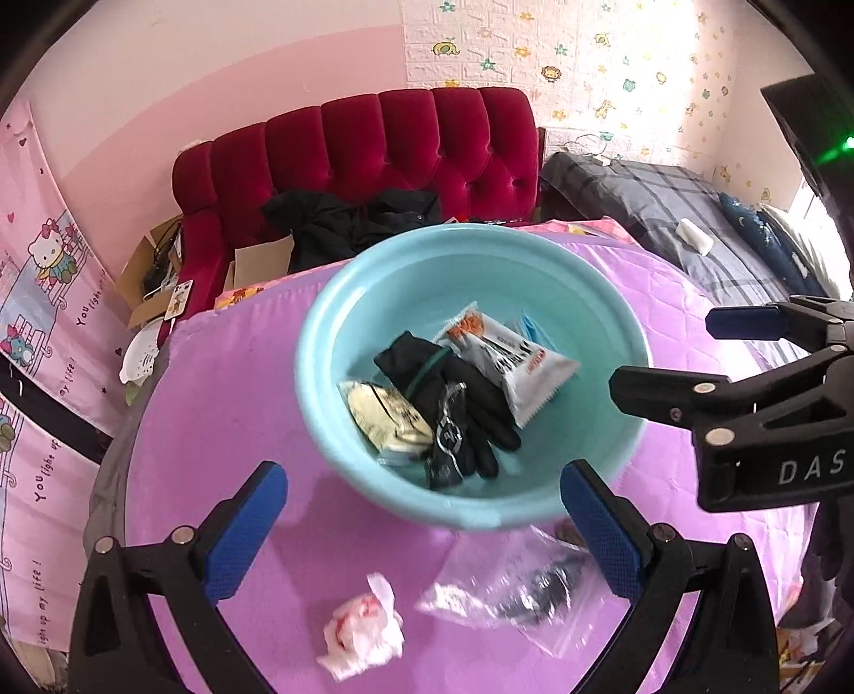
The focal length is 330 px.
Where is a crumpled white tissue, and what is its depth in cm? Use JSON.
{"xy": [363, 630], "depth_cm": 15.8}
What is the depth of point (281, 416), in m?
0.300
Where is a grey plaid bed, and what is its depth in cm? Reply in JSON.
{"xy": [667, 214], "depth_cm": 86.7}
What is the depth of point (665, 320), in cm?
33.4
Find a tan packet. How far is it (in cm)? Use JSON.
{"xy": [387, 417], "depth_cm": 24.5}
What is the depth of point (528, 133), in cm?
87.9
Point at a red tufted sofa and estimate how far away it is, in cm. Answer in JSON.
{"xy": [374, 155], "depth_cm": 85.4}
